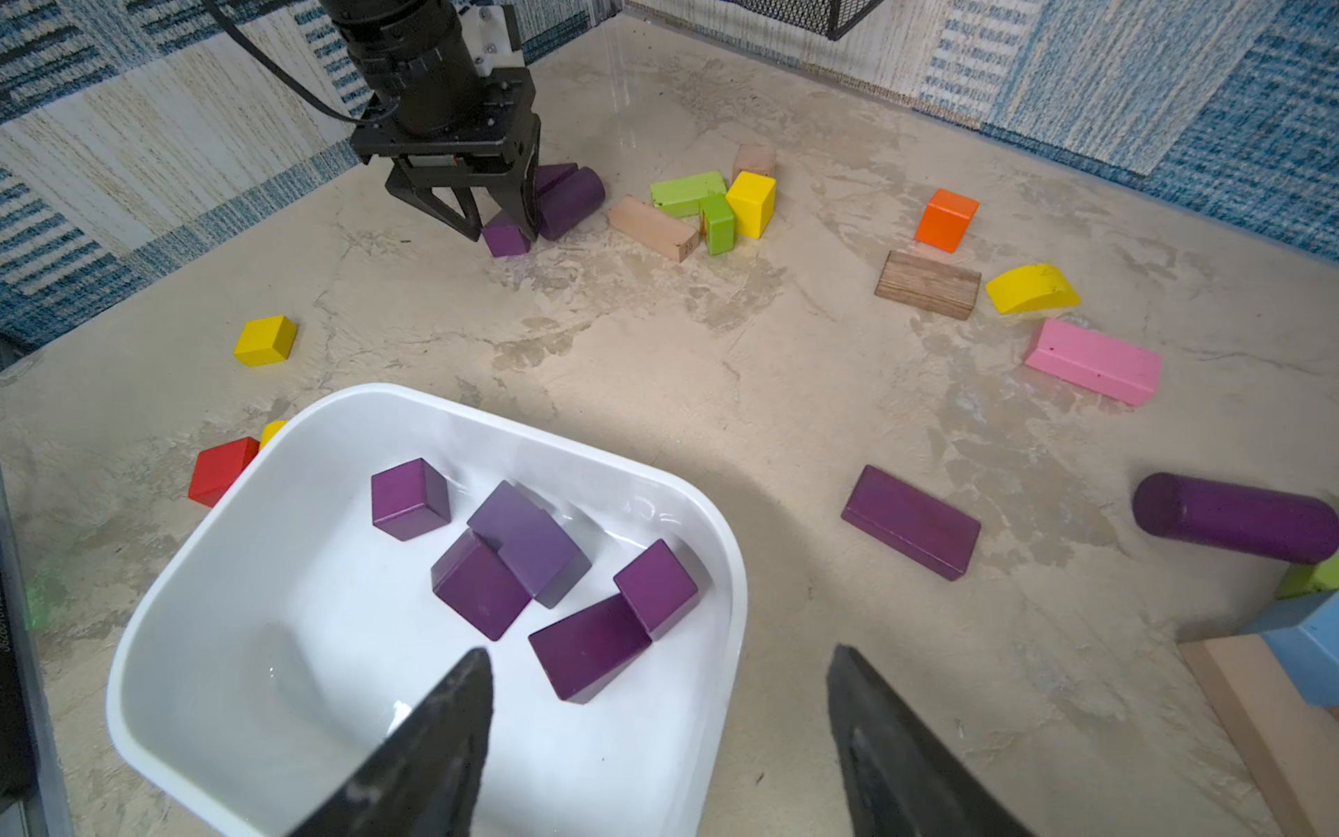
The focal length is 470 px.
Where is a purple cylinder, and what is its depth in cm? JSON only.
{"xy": [574, 199], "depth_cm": 37.7}
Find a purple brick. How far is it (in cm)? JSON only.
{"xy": [895, 513], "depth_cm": 24.2}
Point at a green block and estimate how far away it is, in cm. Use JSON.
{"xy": [718, 216], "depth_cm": 34.5}
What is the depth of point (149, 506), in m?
0.301
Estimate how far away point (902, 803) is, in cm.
6.9
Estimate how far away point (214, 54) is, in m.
0.424
